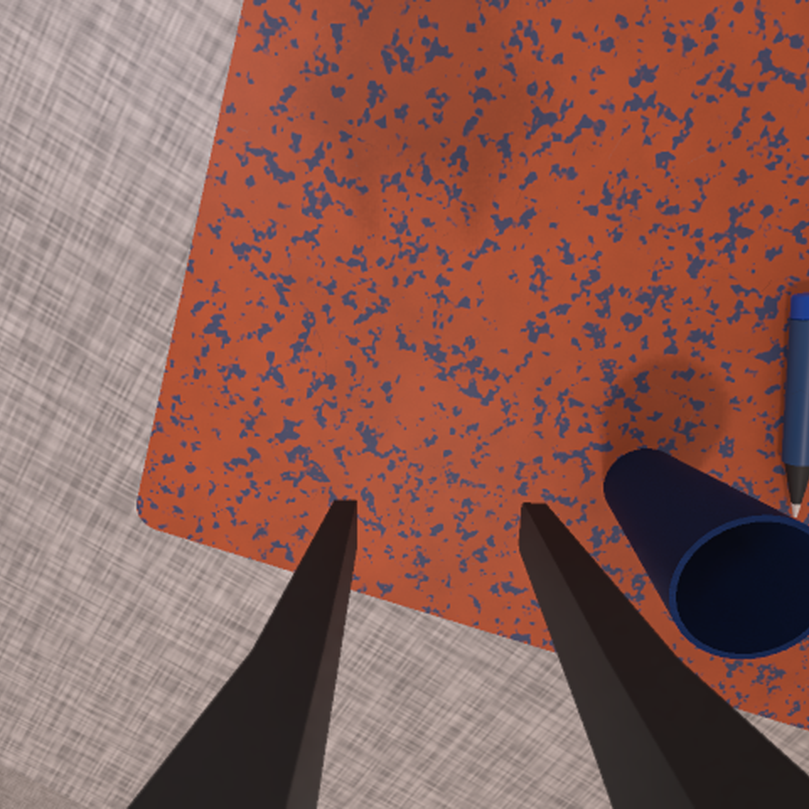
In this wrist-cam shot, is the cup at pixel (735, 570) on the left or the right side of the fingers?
right

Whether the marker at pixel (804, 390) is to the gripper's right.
yes

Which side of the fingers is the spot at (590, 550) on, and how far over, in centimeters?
right by 11.6 centimeters

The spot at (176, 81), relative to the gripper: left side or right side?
left

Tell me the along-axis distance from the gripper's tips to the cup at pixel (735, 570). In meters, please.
0.117 meters

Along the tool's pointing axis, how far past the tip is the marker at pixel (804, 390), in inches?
6.7 inches

